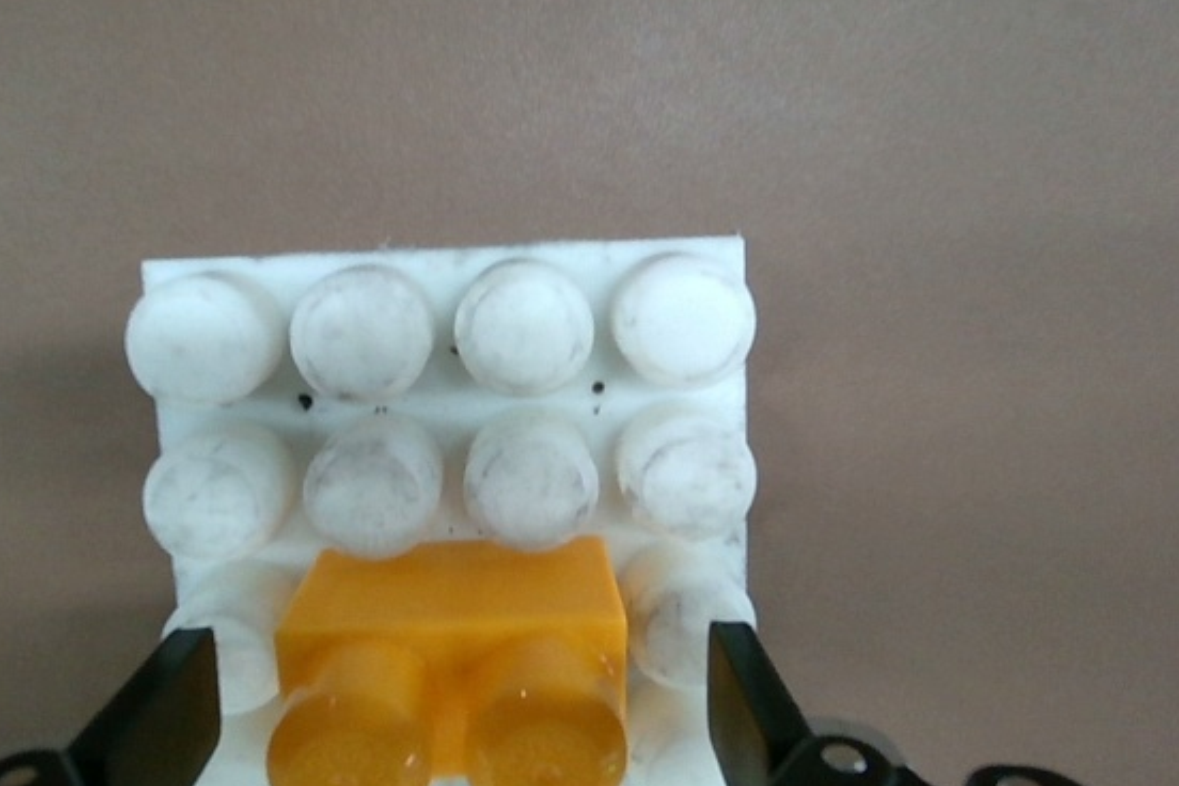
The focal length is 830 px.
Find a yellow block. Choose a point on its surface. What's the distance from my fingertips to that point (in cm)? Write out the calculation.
Where the fingertips would meet: at (467, 640), depth ~ 16.4 cm
Yellow block: at (449, 658), depth ~ 14.4 cm
Ahead = object depth - fingertip depth = 14.4 - 16.4 = -2.0 cm
Right of the fingertips ~ -0.2 cm
Down from the fingertips ~ -0.5 cm
Straight-line distance = sqrt(ahead**2 + right**2 + down**2) = sqrt((-2.0)**2 + (-0.2)**2 + (-0.5)**2) = 2.1 cm
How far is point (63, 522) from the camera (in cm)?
18.4
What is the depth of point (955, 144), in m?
0.18
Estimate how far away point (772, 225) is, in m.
0.18
